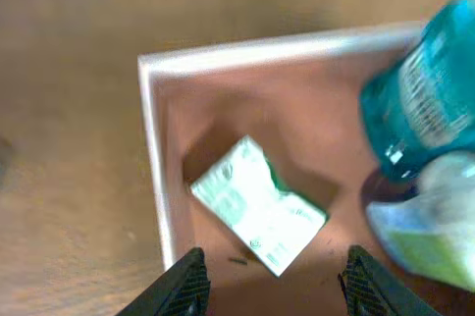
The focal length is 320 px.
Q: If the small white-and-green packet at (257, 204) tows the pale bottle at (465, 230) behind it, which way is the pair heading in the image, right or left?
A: Left
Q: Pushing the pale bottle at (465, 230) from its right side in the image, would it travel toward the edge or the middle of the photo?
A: The middle
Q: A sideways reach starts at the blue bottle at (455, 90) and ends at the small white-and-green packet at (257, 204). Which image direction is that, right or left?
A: Left
